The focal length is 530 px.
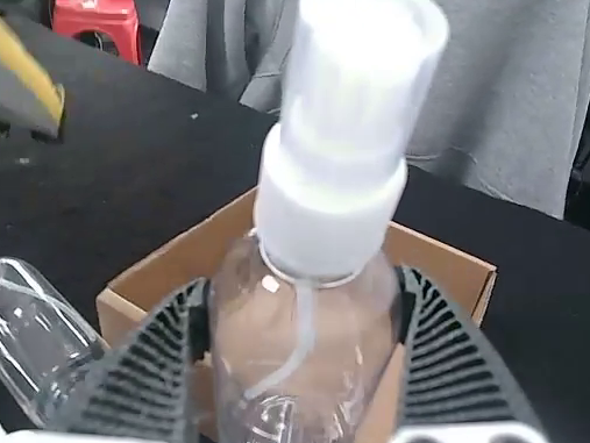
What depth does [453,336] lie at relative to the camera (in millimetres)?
101

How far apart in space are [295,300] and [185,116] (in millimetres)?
475

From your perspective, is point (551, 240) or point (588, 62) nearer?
point (551, 240)

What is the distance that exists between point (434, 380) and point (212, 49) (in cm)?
54.6

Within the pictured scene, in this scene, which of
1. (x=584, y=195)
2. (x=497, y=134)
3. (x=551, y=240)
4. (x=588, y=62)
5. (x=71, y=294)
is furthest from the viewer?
(x=584, y=195)

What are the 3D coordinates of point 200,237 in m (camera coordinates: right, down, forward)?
(-0.058, 0.010, 0.329)

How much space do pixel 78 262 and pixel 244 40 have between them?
12.68 inches

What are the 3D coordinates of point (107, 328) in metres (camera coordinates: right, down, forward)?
(-0.093, 0.053, 0.271)

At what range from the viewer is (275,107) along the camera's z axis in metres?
0.577

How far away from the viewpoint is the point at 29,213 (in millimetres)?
389

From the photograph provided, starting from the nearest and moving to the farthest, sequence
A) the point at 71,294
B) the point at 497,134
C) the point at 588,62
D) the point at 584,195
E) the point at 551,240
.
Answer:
the point at 71,294 → the point at 551,240 → the point at 588,62 → the point at 497,134 → the point at 584,195

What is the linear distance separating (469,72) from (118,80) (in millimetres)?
387

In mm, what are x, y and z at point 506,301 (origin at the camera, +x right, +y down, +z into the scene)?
(142, 54, 355)

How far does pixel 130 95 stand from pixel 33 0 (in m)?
0.764

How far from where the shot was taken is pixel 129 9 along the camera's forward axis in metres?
1.138

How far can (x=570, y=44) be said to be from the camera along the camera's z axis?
0.486 meters

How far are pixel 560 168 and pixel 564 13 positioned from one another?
0.163 meters

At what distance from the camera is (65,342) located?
0.248m

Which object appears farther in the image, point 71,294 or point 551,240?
point 551,240

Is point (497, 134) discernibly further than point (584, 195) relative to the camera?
No

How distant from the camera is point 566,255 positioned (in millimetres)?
406

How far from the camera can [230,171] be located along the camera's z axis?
46.8 cm

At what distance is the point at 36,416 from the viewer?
234 mm
